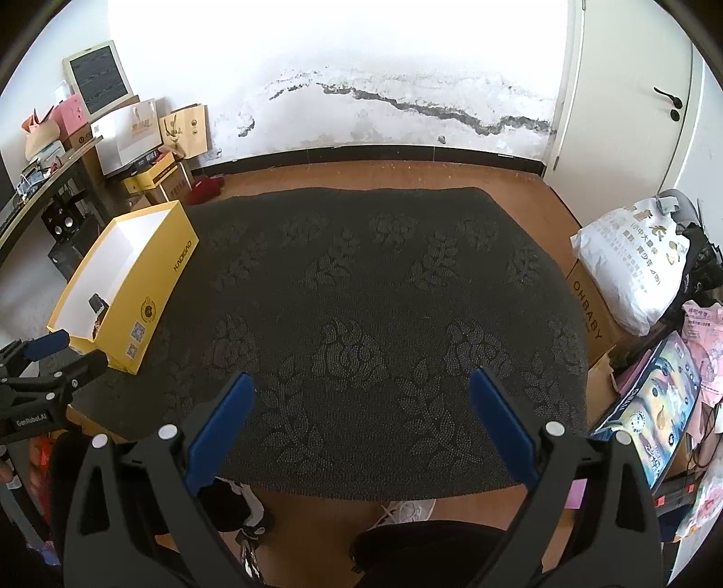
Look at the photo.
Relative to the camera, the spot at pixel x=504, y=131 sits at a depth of 1.35 m.
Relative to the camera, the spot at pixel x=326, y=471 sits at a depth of 0.25 m.
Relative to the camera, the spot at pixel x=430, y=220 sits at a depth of 0.50 m.
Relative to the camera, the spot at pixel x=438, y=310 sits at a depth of 0.38 m.
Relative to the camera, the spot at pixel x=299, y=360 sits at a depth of 0.34 m.
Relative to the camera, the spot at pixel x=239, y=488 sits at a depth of 0.48 m.
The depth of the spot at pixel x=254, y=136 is 1.43 m.
